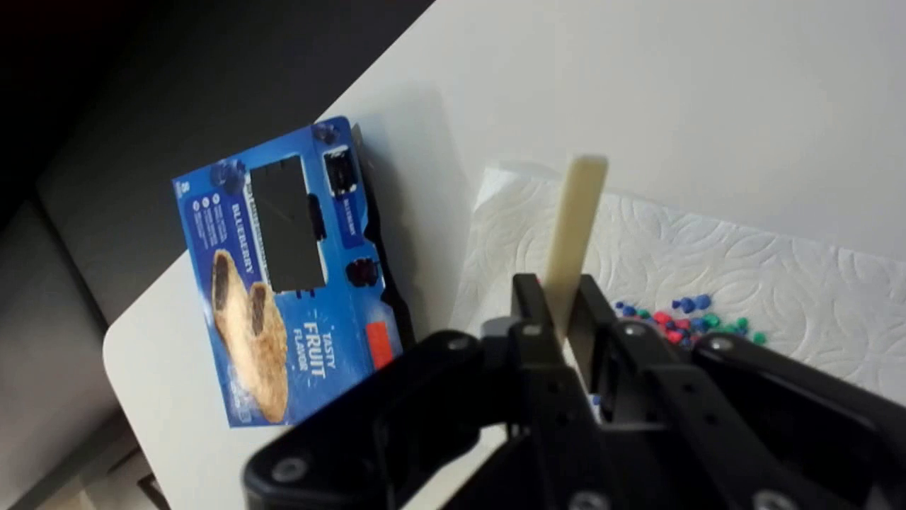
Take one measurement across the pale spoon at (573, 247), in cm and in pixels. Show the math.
Real size ≈ 1.1 cm
Endpoints: (550, 242), (586, 251)
Size in pixels = sqrt((586 - 550)^2 + (251 - 242)^2) = 37 px
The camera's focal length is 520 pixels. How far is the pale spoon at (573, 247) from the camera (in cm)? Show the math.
Distance from the camera = focal length * real size / size in pixels = 520 * 1.1 / 37 = 15.5 cm
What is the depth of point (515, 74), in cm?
31.3
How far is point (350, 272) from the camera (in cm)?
32.6
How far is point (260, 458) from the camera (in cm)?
8.6
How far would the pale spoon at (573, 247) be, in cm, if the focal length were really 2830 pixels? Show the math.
Distance from the camera = focal length * real size / size in pixels = 2830 * 1.1 / 37 = 84.1 cm
